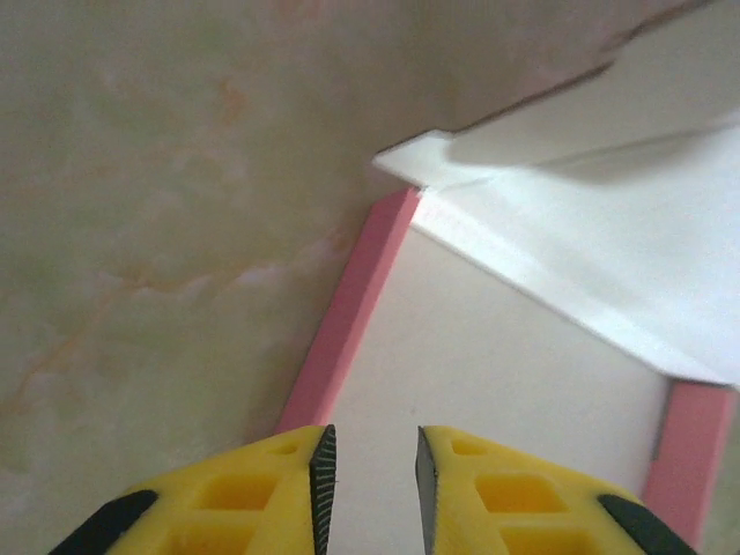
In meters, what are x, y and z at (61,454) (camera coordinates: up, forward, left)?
(-0.051, 0.128, 0.088)

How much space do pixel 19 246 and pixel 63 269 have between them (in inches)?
0.47

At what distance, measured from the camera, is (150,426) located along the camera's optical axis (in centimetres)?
13.8

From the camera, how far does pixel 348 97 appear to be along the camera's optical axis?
6.51 inches

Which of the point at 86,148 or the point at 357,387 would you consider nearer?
the point at 86,148

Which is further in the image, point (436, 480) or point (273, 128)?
point (273, 128)

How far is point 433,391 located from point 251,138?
11.5 cm

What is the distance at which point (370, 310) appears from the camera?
0.474 feet

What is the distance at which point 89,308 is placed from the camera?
0.431 feet

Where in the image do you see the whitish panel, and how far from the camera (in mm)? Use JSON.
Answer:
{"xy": [496, 371], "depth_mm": 192}

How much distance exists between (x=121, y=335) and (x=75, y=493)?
46mm

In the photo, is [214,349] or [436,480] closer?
[436,480]

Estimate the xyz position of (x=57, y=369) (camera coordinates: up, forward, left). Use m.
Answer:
(-0.026, 0.128, 0.089)

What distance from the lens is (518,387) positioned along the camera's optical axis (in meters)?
0.20

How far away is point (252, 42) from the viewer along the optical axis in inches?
5.95

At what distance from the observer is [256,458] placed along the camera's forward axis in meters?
0.07

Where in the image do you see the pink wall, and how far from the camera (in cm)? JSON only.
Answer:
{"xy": [346, 324], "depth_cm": 14.6}

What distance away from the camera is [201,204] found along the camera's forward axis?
0.474ft

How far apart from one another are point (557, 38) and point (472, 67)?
54 mm
